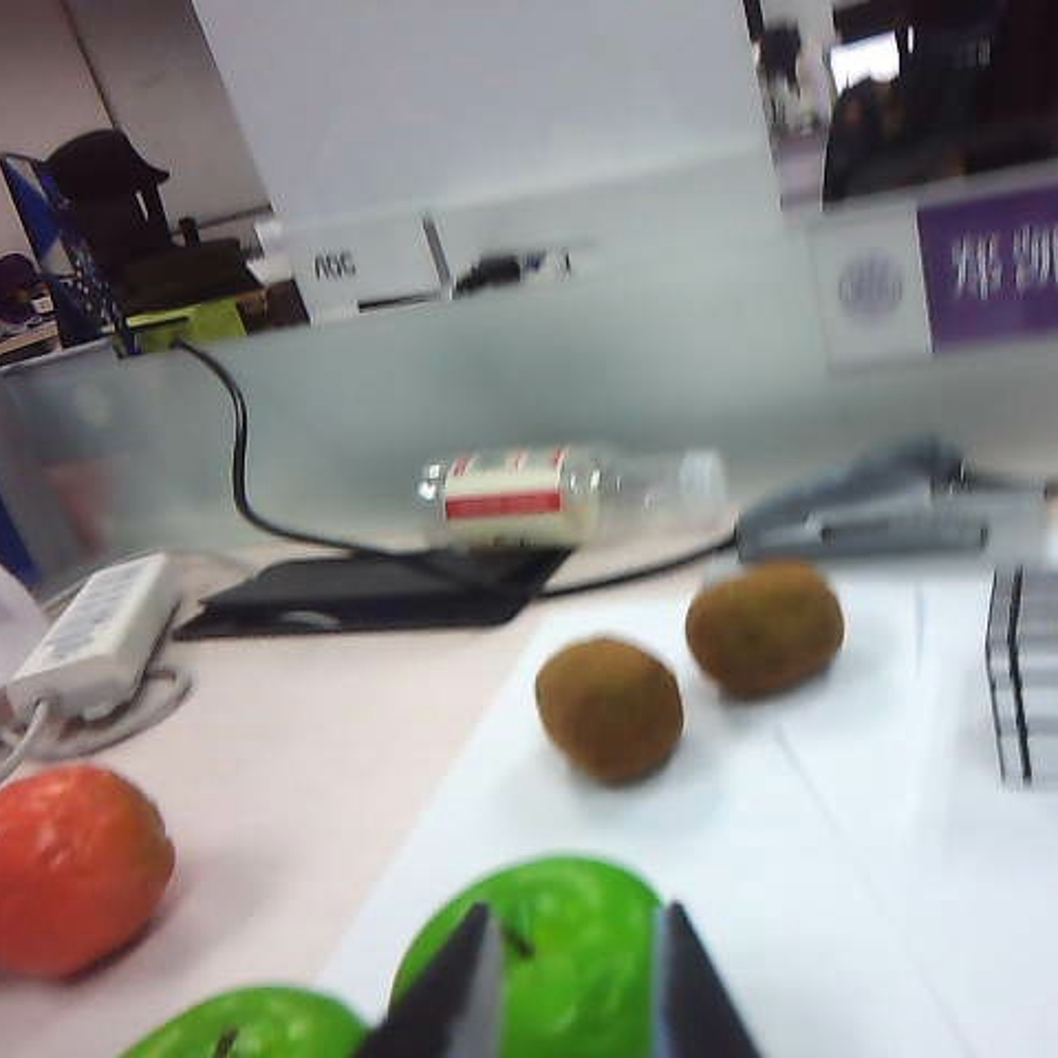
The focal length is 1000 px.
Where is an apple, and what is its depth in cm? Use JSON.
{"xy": [574, 913], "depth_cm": 26.0}
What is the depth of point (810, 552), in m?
0.554
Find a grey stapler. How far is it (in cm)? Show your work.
Position in the image: (911, 501)
Edge pixels: (768, 500), (1043, 500)
Size in the image = 1043 − 768 = 275 px
Physical size ≈ 15.3 cm
Depth = focal length × physical size / size in the image = 1000 × 15.3 / 275 = 55.6 cm
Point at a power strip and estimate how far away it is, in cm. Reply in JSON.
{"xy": [82, 671], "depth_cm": 56.6}
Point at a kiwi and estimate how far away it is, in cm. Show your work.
Position in the image: (607, 695)
Edge pixels: (558, 654), (664, 760)
Size in the image = √((664 − 558)² + (760 − 654)²) = 150 px
Physical size ≈ 6.3 cm
Depth = focal length × physical size / size in the image = 1000 × 6.3 / 150 = 42.0 cm
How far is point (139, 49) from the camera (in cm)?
483.0
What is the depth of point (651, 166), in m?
0.725
